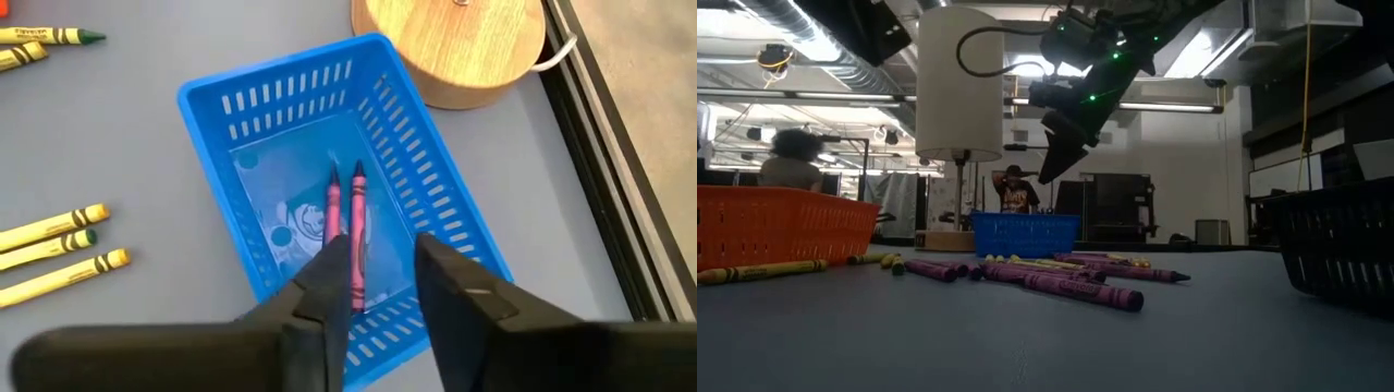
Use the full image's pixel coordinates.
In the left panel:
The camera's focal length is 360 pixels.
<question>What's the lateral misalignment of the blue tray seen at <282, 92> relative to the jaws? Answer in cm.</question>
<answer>About 4 cm left, I think.</answer>
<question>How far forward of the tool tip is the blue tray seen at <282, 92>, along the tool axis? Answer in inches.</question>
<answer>The blue tray seen at <282, 92>: 4 in.</answer>
